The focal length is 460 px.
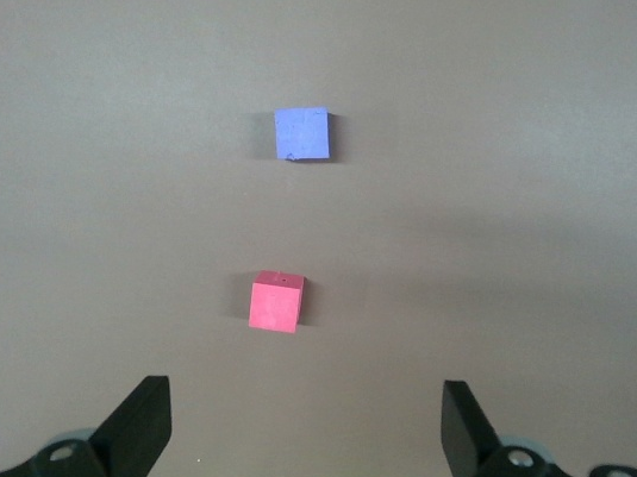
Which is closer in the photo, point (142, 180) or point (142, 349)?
point (142, 180)

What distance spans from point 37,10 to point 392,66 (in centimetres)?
45.6

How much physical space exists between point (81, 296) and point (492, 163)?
23.29 inches

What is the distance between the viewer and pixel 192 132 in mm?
609

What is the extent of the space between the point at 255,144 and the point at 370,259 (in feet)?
0.71

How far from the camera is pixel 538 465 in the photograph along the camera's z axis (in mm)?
101

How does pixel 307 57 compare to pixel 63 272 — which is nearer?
pixel 307 57

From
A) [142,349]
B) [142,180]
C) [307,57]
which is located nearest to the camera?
[307,57]

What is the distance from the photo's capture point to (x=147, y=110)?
1.991 ft

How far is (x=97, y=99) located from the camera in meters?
0.61

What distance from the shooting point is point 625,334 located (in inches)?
24.71

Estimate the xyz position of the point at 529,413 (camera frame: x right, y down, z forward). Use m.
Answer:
(0.305, 0.253, 0.655)

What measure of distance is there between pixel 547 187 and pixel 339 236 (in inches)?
11.14

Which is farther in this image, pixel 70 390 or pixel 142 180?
pixel 70 390

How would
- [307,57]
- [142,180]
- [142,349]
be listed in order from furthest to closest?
[142,349] > [142,180] > [307,57]

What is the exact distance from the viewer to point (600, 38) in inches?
22.12

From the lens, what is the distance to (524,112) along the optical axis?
58.3 centimetres

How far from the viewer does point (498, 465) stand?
103mm

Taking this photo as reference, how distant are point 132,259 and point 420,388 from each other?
0.44 metres

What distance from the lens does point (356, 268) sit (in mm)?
630

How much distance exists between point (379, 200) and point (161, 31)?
353 mm

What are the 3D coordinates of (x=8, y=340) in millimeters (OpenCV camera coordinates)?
(-442, 146, 673)

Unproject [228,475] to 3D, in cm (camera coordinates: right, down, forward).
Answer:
(-13.5, 35.5, 69.8)
